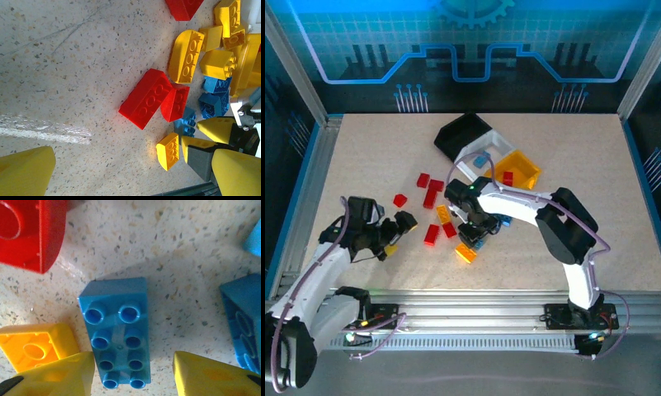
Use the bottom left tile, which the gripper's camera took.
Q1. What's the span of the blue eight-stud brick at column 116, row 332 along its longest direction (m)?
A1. 0.062 meters.

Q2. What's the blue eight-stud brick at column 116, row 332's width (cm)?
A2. 3.0 centimeters.

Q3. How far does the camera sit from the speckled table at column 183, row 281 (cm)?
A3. 8.6 centimeters.

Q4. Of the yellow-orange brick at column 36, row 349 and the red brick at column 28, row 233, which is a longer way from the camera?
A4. The yellow-orange brick.

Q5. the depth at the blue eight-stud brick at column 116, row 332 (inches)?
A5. 3.1 inches.

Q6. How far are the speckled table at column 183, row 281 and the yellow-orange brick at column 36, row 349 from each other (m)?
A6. 0.091 meters.

